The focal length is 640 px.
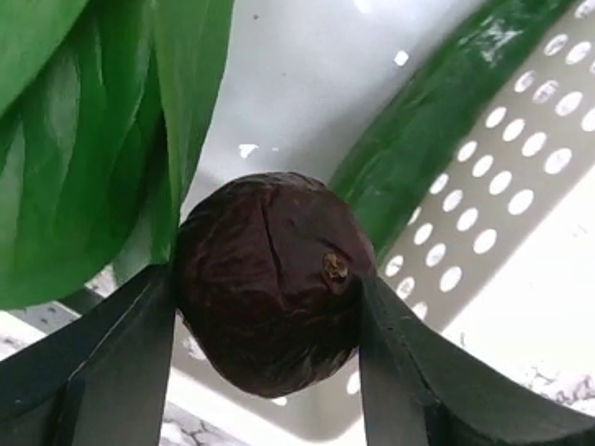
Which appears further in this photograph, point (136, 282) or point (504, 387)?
point (136, 282)

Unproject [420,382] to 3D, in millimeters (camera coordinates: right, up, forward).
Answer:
(16, -21, 84)

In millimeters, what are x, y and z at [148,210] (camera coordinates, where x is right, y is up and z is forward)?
(-37, 3, 160)

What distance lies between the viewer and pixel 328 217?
0.465 feet

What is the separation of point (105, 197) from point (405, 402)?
9.5 cm

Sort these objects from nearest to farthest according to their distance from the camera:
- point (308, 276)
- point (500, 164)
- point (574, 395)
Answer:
1. point (308, 276)
2. point (500, 164)
3. point (574, 395)

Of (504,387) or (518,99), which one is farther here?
(518,99)

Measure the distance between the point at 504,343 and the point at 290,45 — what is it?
0.518 ft

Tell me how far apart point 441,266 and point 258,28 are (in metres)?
0.105

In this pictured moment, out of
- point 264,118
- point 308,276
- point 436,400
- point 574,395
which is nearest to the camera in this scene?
point 436,400

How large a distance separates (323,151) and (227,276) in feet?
0.385

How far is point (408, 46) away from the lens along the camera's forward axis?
0.231m

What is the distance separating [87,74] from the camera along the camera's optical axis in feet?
0.469

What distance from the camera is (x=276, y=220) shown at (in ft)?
0.451

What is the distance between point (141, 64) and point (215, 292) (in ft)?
0.180

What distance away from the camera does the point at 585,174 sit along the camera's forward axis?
165 mm

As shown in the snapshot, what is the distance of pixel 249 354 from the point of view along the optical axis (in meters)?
0.140

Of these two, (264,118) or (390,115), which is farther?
(264,118)

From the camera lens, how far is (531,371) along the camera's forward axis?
0.288 m

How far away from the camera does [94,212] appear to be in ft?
0.500

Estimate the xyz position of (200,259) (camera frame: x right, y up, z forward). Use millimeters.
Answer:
(-21, -8, 140)

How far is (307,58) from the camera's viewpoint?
0.230 m

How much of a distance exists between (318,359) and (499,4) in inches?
5.33
